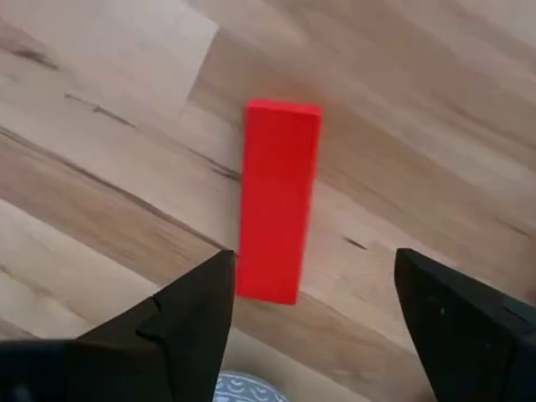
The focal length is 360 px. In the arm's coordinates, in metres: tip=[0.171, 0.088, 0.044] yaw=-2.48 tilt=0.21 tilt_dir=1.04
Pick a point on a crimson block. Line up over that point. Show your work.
Crimson block: pixel (277, 201)
Going straight down, the gripper lands at: (334, 187)
Gap right in the image ~ -0.022 m
Gap up in the image ~ -0.001 m
Image right, in the arm's axes = (cos(yaw), sin(yaw)) = (cos(-2.48), sin(-2.48)) = (-0.789, -0.614)
Image up, in the arm's axes = (-sin(yaw), cos(yaw)) = (0.614, -0.789)
Move = gap right * image right + gap up * image up = -0.022 * (-0.789, -0.614) + (-0.001) * (0.614, -0.789) = (0.017, 0.014) m
Goal = tip + move = (0.171, 0.088) + (0.017, 0.014) = (0.188, 0.102) m
Length of the move = sqrt(0.017**2 + 0.014**2) = 0.022 m
Lined up already (within 0.02 m)? 0.022 >= 0.02, so no
